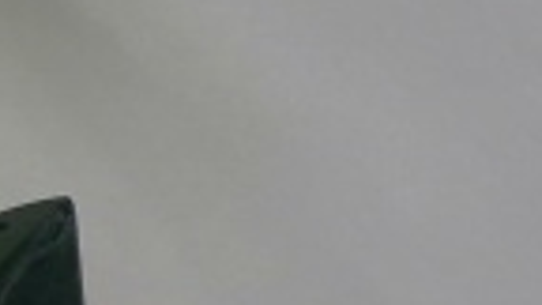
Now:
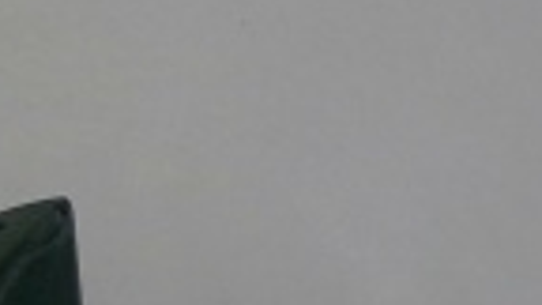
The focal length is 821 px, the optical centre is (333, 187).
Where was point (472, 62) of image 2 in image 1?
[396, 127]
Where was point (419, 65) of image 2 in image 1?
[345, 132]
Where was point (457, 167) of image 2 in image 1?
[377, 234]
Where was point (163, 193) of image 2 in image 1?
[95, 270]
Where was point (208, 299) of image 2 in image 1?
out of view
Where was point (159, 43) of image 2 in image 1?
[95, 117]
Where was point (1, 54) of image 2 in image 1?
out of view
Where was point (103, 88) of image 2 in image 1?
[39, 165]
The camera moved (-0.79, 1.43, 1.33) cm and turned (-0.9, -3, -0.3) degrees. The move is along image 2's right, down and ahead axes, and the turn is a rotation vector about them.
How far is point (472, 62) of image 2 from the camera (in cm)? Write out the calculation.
Same point in image 1: (396, 127)
Lens distortion: small
Corrected for the turn = (396, 127) rotated by (0.9, 3, 0.3) degrees = (440, 114)
Shift in y = 114 - 62 = 52 px
Pixels from centre = 114 - 187 = -73 px
Depth = (focal length * move down - pixels from centre * move ahead) / shift = (821 * 1.43 - (-73) * 1.33) / 52 = (1174.03 - (-97.09)) / 52 = 1271.12 / 52 = 24.4 cm
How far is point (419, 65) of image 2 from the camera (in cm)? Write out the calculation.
Same point in image 1: (345, 132)
Lens distortion: small
Corrected for the turn = (345, 132) rotated by (0.9, 3, 0.3) degrees = (388, 119)
Shift in y = 119 - 65 = 54 px
Pixels from centre = 119 - 187 = -68 px
Depth = (focal length * move down - pixels from centre * move ahead) / shift = (821 * 1.43 - (-68) * 1.33) / 54 = (1174.03 - (-90.44)) / 54 = 1264.47 / 54 = 23.4 cm
